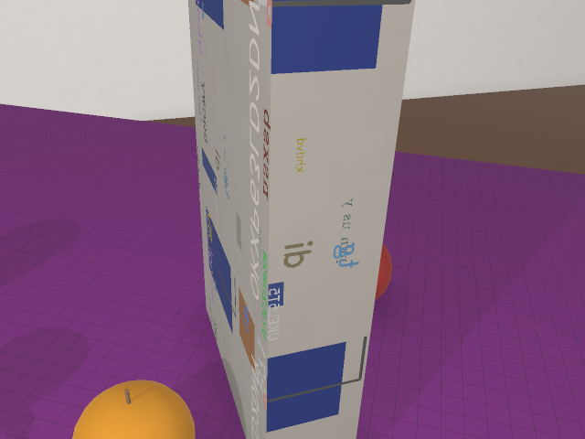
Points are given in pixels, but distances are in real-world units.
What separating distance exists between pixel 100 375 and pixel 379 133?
0.306m

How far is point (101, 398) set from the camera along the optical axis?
12.66 inches

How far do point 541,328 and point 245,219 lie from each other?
13.07 inches

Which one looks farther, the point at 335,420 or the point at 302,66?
the point at 335,420

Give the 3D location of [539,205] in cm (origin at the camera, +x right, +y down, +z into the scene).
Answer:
(31.2, -1.8, 68.8)

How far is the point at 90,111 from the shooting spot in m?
3.004

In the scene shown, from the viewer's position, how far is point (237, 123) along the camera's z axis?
26.9cm

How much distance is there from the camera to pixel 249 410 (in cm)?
34.5

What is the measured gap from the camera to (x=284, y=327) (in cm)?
26.7

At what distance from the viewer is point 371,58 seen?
212mm

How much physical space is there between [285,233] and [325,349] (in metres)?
0.078

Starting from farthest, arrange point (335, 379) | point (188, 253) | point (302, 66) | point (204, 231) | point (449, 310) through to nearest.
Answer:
1. point (188, 253)
2. point (449, 310)
3. point (204, 231)
4. point (335, 379)
5. point (302, 66)

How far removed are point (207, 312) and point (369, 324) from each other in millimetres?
231

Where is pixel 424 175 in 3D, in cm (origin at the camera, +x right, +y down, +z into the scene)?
(18.3, -6.1, 75.5)

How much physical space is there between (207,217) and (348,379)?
167 mm

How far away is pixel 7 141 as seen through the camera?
0.811 m

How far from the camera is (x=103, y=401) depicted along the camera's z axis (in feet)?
1.038

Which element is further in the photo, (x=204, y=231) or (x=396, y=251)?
(x=396, y=251)

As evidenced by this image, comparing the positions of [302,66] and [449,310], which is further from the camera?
[449,310]

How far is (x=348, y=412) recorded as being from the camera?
1.036 feet

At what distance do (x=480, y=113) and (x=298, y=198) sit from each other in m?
3.472

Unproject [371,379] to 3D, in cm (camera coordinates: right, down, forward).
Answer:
(6.2, 12.4, 42.4)

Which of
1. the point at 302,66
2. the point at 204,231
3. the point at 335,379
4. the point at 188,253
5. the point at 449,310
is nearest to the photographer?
the point at 302,66
